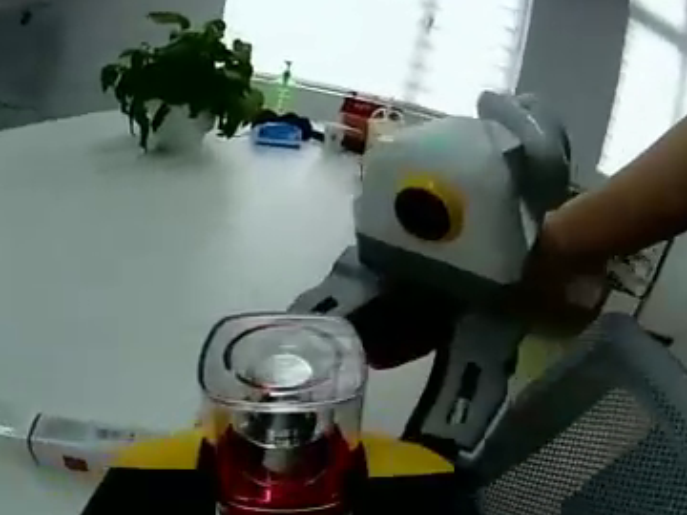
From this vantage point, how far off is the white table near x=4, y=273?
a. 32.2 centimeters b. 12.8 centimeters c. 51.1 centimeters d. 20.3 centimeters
a
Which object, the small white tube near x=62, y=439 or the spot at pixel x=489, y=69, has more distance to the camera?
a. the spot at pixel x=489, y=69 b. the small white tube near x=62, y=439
a
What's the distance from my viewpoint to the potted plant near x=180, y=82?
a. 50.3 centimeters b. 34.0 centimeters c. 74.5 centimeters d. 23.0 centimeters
c
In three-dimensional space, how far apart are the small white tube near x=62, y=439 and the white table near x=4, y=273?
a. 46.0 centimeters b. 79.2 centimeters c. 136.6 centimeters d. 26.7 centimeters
d
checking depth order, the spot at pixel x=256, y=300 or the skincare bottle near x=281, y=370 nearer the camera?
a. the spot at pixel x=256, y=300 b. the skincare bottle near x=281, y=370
b
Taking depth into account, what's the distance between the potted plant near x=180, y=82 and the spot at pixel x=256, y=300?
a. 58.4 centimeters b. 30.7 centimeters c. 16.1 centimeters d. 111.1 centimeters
a
